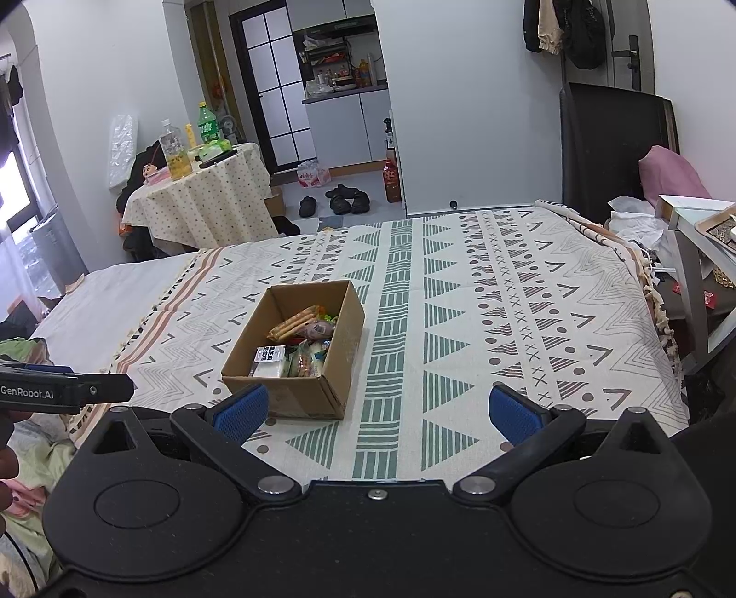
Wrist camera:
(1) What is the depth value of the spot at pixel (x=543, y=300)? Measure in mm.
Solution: 543 millimeters
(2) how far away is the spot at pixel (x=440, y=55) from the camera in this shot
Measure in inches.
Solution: 51.7 inches
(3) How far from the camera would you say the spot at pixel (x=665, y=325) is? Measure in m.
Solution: 0.452 meters
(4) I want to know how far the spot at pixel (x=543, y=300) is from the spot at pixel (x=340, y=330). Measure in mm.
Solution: 352 millimeters
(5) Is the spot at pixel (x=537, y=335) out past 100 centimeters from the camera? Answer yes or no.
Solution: no
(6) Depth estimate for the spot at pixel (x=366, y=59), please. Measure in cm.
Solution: 260.6 centimeters
